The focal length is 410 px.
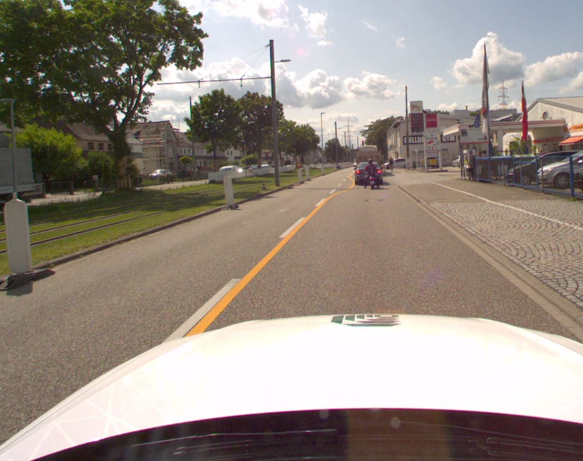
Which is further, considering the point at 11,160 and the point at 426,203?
the point at 11,160

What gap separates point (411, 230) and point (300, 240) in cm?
241

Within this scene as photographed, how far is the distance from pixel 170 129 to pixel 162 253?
69660mm

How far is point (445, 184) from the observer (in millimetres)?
20831

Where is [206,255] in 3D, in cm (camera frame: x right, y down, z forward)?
(-135, 38, 753)

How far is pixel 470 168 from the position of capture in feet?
70.7

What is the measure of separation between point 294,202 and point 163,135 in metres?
60.2

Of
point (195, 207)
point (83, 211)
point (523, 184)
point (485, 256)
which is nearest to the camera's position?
point (485, 256)

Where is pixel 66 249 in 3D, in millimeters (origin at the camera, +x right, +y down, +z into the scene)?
(-4301, 271, 9173)

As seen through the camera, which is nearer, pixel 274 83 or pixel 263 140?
pixel 274 83

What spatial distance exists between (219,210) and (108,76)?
49.6 feet

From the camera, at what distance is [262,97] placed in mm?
59328

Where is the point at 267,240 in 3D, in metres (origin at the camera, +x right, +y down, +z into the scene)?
(-0.38, 0.15, 8.26)

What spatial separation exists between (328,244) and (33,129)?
1672 inches

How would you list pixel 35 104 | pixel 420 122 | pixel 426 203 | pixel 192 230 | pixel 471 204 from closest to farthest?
pixel 192 230
pixel 471 204
pixel 426 203
pixel 35 104
pixel 420 122

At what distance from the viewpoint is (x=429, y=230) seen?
27.8ft

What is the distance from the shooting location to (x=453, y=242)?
23.9 feet

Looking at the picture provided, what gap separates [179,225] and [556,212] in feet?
32.4

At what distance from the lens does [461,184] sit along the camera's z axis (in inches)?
781

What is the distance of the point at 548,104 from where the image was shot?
44193 millimetres

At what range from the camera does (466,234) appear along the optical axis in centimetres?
778

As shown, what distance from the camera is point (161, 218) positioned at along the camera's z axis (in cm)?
1391

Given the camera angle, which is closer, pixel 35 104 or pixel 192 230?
pixel 192 230
